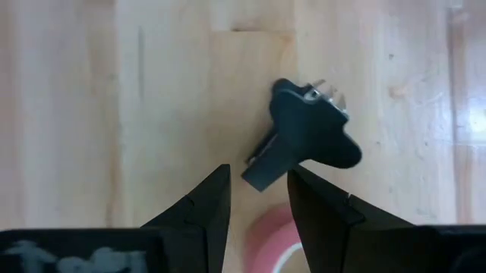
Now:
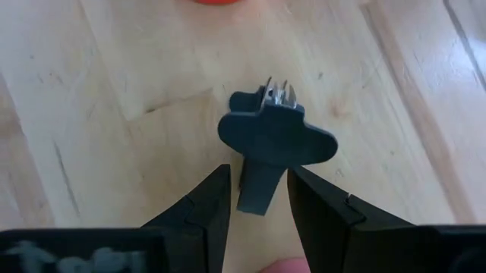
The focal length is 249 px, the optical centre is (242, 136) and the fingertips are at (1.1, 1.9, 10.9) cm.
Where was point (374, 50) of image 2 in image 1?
[443, 53]
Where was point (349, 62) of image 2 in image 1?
[419, 54]
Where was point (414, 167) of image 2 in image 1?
[440, 162]
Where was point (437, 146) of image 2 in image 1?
[465, 152]
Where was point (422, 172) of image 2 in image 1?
[444, 169]
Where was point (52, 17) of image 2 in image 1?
out of view
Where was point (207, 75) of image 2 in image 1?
[297, 19]
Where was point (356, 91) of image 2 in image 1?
[416, 81]
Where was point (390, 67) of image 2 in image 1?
[451, 71]
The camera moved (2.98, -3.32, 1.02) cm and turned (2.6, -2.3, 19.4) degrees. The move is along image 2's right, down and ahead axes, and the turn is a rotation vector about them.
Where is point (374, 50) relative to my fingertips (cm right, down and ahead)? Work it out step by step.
In image 1: (443, 53)
Lens distortion: small
Corrected for the turn = (443, 53) rotated by (-2.6, 2.3, -19.4) degrees = (417, -1)
Shift in y = -1 − 50 = -51 px
Pixels from centre = -1 − 136 = -137 px
Depth = (focal length × move down − pixels from centre × move ahead) / shift = (249 × (-3.32) − (-137) × 1.02) / (-51) = (-826.68 − (-139.74)) / (-51) = -686.94 / (-51) = 13.5 cm
Right of the camera = (x − centre x) × depth / focal length = (374 − 242) × 13.5 / 249 = 7.2 cm
Down from the camera = (y − centre y) × depth / focal length = (50 − 136) × 13.5 / 249 = -4.7 cm
Offset = (right, down, depth) − fingertips = (7.2, -4.7, 13.5) − (1.1, 1.9, 10.9) = (6.1, -6.6, 2.6) cm
Between the fingers? no
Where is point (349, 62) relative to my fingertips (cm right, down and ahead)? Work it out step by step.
In image 1: (419, 54)
Lens distortion: small
Corrected for the turn = (419, 54) rotated by (-2.6, 2.3, -19.4) degrees = (395, 8)
Shift in y = 8 − 62 = -54 px
Pixels from centre = 8 − 136 = -128 px
Depth = (focal length × move down − pixels from centre × move ahead) / shift = (249 × (-3.32) − (-128) × 1.02) / (-54) = (-826.68 − (-130.56)) / (-54) = -696.12 / (-54) = 12.9 cm
Right of the camera = (x − centre x) × depth / focal length = (349 − 242) × 12.9 / 249 = 5.5 cm
Down from the camera = (y − centre y) × depth / focal length = (62 − 136) × 12.9 / 249 = -3.8 cm
Offset = (right, down, depth) − fingertips = (5.5, -3.8, 12.9) − (1.1, 1.9, 10.9) = (4.4, -5.7, 2.0) cm
Between the fingers? no
